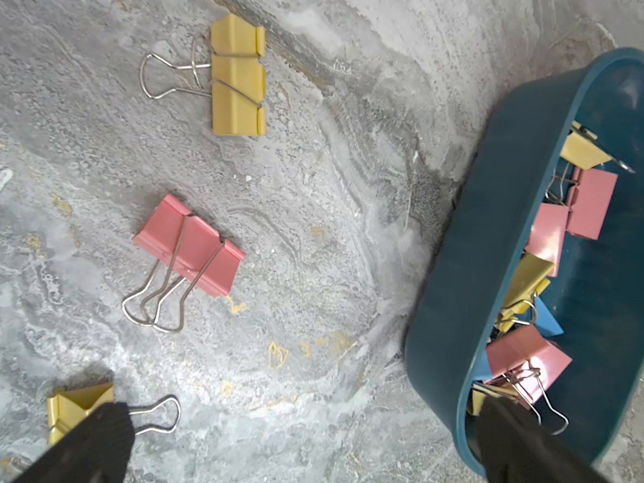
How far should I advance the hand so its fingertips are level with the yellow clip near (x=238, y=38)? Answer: approximately 120 mm
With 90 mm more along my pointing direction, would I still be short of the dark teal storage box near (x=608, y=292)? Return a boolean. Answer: true
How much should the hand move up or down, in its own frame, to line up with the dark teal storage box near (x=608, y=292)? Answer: 95 mm down
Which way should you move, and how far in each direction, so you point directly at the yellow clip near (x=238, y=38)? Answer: 30 mm left / 75 mm up
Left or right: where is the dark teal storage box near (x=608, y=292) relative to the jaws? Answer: right
